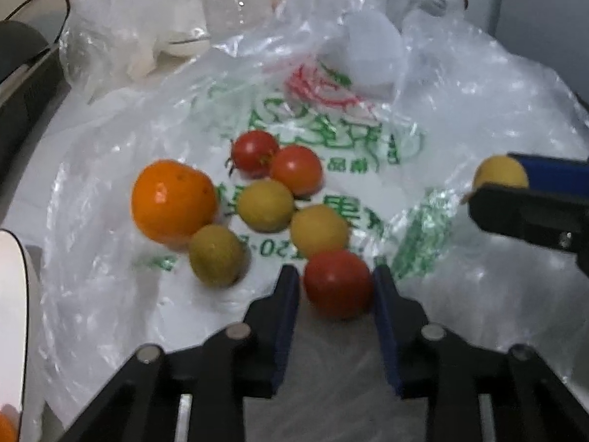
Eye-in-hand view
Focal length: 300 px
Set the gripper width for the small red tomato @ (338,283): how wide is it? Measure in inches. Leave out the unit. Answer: 1.0
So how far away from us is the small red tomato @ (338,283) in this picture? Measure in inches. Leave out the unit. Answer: 4.2
